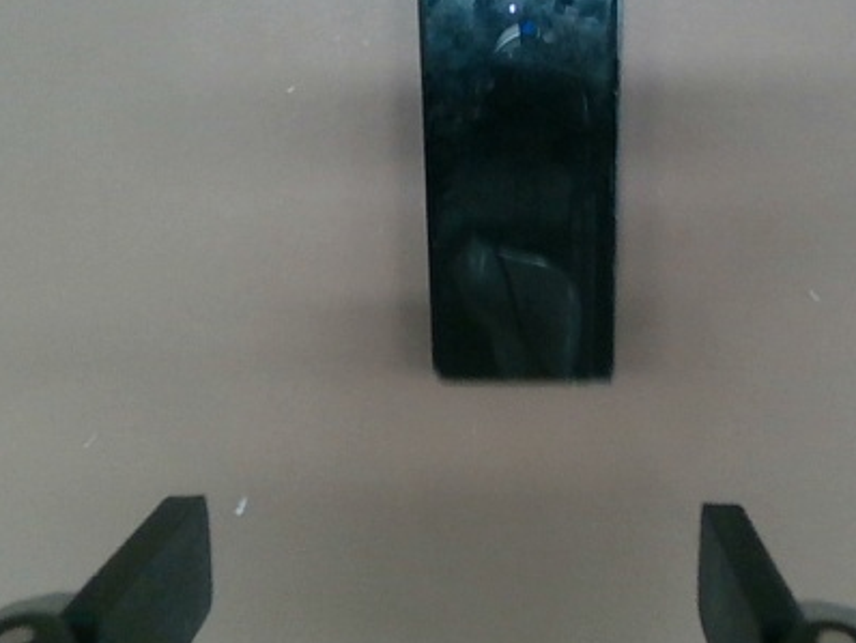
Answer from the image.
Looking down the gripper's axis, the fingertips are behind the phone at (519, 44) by 0.142 m.
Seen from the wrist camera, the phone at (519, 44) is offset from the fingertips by 0.013 m to the right.
